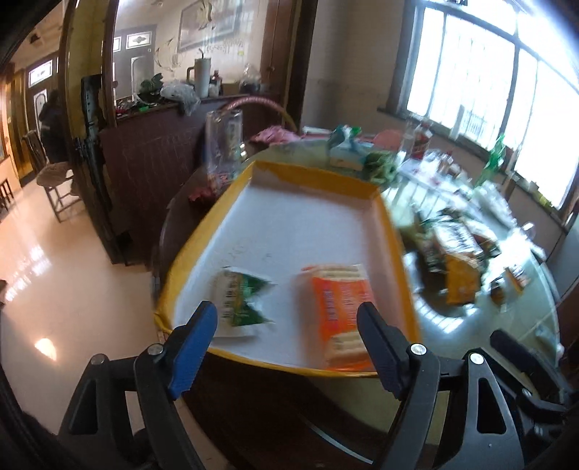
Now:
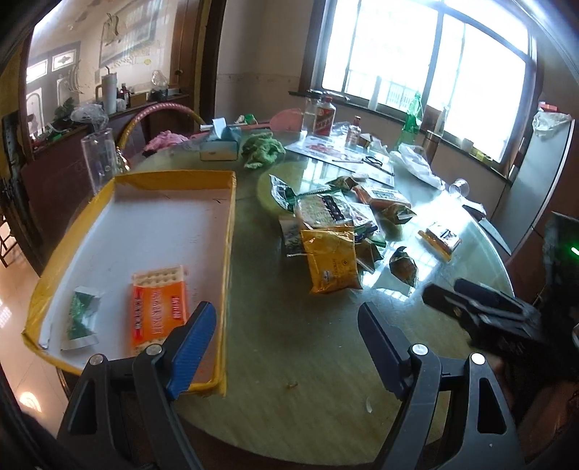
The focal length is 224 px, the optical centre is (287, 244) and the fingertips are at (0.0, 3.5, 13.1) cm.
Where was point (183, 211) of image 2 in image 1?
[331, 212]
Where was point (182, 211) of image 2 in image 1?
[330, 212]
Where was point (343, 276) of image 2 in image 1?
[469, 293]
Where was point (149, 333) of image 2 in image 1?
[345, 324]
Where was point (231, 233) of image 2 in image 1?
[395, 243]
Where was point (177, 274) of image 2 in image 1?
[359, 272]
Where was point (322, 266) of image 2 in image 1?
[459, 284]
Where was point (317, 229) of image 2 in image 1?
[454, 253]
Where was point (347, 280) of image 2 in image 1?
[471, 297]
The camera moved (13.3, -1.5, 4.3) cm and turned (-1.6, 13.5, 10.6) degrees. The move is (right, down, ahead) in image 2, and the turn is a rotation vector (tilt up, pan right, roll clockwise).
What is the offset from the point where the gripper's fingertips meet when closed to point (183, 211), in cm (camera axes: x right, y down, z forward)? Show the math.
Same point in image 1: (331, 212)
Lens distortion: too large to triangulate
Depth by eye ≈ 30.2 cm
Right of the camera ≈ -15.2 cm
Down from the camera ≈ -4.9 cm
From the fingertips = (right, down, depth) - fingertips = (-15.2, -4.9, 30.2) - (0.0, 3.5, 13.1) = (-15.2, -8.4, 17.1) cm
Between the fingers? no
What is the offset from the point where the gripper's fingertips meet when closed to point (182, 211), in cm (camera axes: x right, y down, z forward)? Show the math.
Same point in image 1: (330, 212)
Lens distortion: too large to triangulate
Depth by eye ≈ 30.1 cm
Right of the camera ≈ -15.4 cm
Down from the camera ≈ -4.9 cm
From the fingertips = (right, down, depth) - fingertips = (-15.4, -4.9, 30.1) - (0.0, 3.5, 13.1) = (-15.4, -8.4, 17.0) cm
Between the fingers? no
